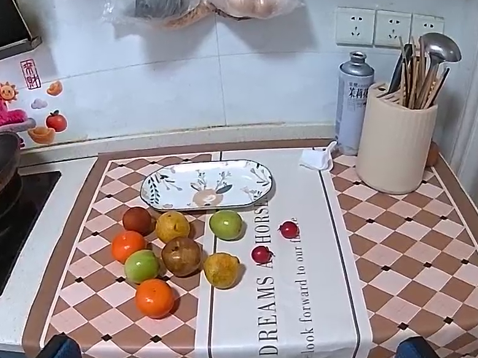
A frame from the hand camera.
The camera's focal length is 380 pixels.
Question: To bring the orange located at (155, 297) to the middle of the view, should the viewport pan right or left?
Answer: left

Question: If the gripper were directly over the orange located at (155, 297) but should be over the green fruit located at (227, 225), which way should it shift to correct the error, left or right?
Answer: right

